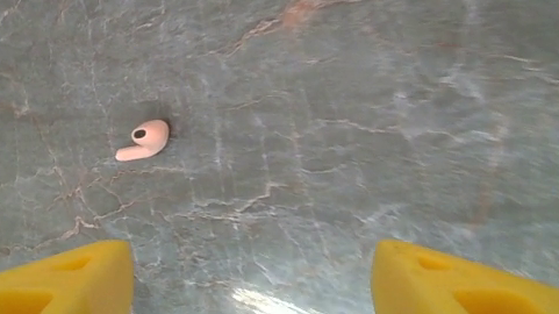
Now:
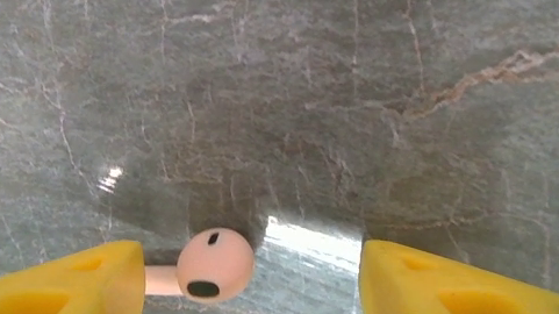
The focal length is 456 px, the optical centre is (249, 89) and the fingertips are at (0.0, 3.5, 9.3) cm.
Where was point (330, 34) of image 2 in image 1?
[194, 24]
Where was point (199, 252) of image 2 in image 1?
[145, 131]
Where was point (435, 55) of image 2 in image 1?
[232, 27]
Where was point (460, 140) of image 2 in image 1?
[247, 63]
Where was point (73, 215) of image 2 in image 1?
[96, 128]
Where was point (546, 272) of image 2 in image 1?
[293, 122]
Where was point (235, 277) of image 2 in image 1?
[161, 142]
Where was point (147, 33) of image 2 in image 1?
[127, 34]
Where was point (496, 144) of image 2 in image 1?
[261, 63]
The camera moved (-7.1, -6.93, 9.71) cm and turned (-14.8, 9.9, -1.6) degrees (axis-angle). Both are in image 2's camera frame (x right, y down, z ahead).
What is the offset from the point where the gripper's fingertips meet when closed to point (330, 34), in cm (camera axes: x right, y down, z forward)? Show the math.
Match in image 1: (194, 24)
Lens distortion: small
Without the rotation = (194, 24) rotated by (14.8, -9.9, 1.6) degrees = (107, -112)
Parallax in x = 107 - 330 = -223 px
Pixels from centre = 107 - 249 = -142 px
Depth = (focal length · move right - pixels from centre · move ahead) / parallax = (456 · (-7.1) - (-142) · 9.71) / (-223) = (-3237.6 - (-1378.82)) / (-223) = -1858.78 / (-223) = 8.3 cm
Right of the camera = (x - centre x) · depth / focal length = (330 - 249) · 8.3 / 456 = 1.5 cm
Down from the camera = (y - centre y) · depth / focal length = (34 - 89) · 8.3 / 456 = -1.0 cm
From the fingertips = (right, down, depth) - fingertips = (1.5, -1.0, 8.3) - (0.0, 3.5, 9.3) = (1.5, -4.5, -1.0) cm
Would the fingertips close on that exact spot? no
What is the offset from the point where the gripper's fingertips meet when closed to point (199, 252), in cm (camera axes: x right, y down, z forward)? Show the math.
Match in image 1: (145, 131)
Lens distortion: small
Without the rotation = (145, 131) rotated by (14.8, -9.9, 1.6) degrees = (56, 7)
Parallax in y = 7 - 252 = -245 px
Pixels from centre = 7 - 89 = -82 px
Depth = (focal length · move down - pixels from centre · move ahead) / parallax = (456 · (-6.93) - (-82) · 9.71) / (-245) = (-3160.08 - (-796.22)) / (-245) = -2363.86 / (-245) = 9.6 cm
Right of the camera = (x - centre x) · depth / focal length = (199 - 249) · 9.6 / 456 = -1.1 cm
Down from the camera = (y - centre y) · depth / focal length = (252 - 89) · 9.6 / 456 = 3.4 cm
From the fingertips = (right, down, depth) - fingertips = (-1.1, 3.4, 9.6) - (0.0, 3.5, 9.3) = (-1.1, -0.1, 0.3) cm
Would the fingertips close on that exact spot? yes
